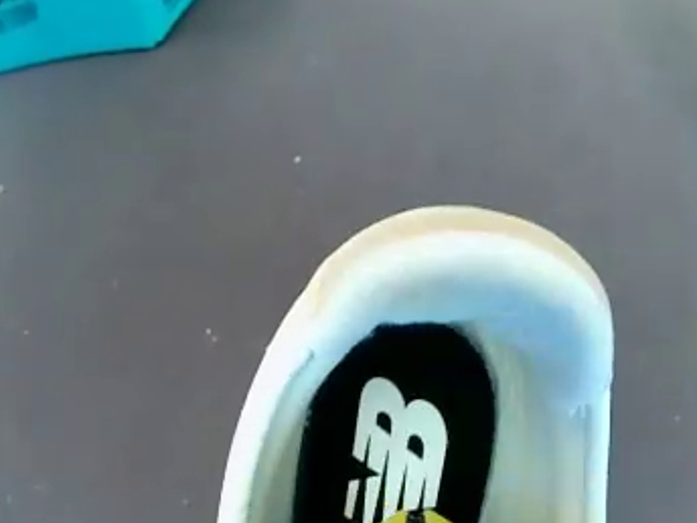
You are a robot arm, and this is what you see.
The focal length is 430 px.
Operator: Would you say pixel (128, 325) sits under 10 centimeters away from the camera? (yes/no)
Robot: no
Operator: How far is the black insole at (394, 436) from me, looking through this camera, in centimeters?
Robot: The depth is 11.5 centimeters.
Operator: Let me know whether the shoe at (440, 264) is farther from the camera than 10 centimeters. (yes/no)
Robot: no
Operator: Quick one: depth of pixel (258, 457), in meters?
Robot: About 0.075 meters from the camera.
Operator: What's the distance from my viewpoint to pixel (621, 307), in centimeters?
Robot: 16.8 centimeters or so.
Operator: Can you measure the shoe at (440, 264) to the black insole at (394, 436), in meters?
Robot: Estimated: 0.079 meters.
